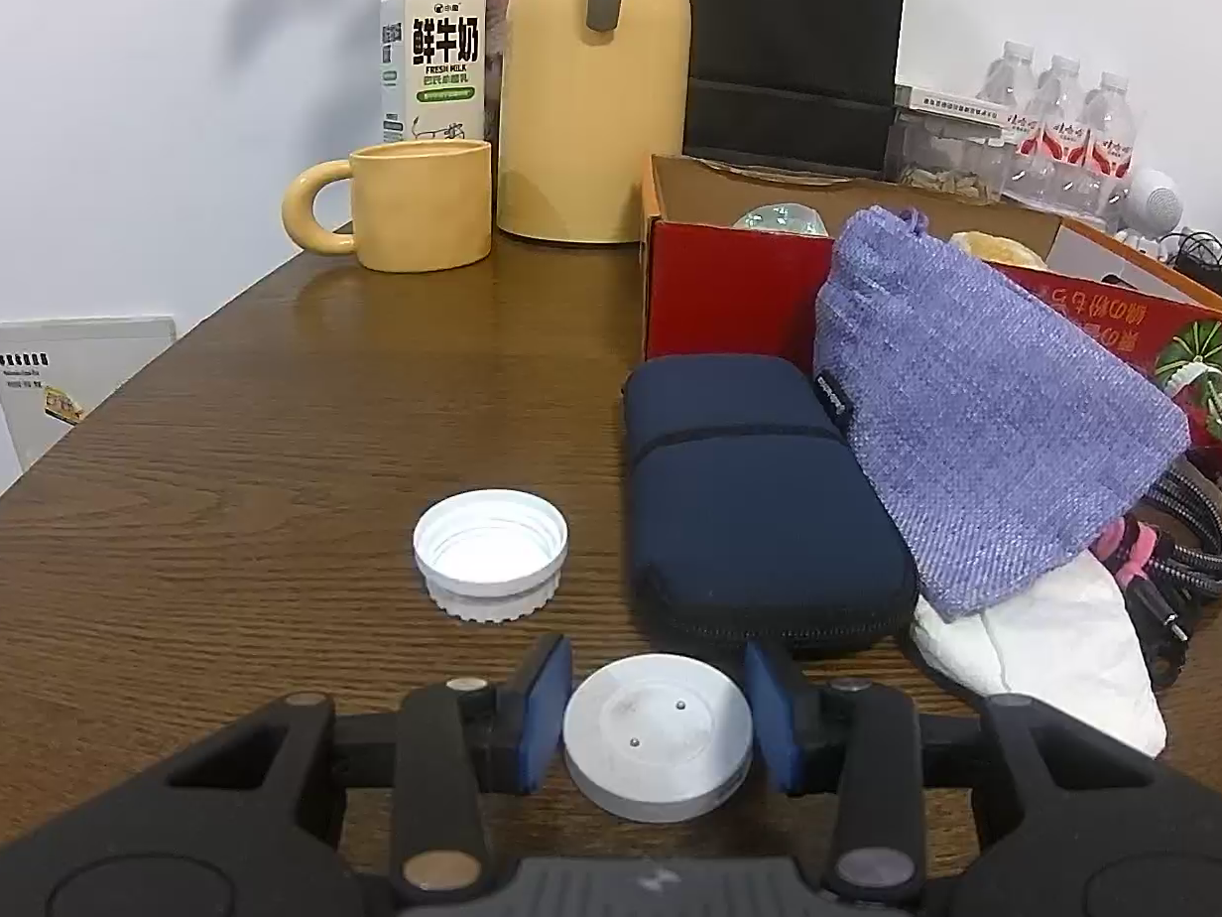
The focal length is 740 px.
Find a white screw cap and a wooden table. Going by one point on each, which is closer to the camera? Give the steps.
White screw cap: at (490, 554), depth ≈ 18.6 cm
Wooden table: at (270, 504), depth ≈ 22.2 cm
Comparison: 18.6 < 22.2
Answer: white screw cap
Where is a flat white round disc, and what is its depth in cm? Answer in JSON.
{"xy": [657, 742], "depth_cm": 14.0}
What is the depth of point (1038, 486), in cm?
19.4
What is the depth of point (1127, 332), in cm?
30.3
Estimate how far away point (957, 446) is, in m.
0.216
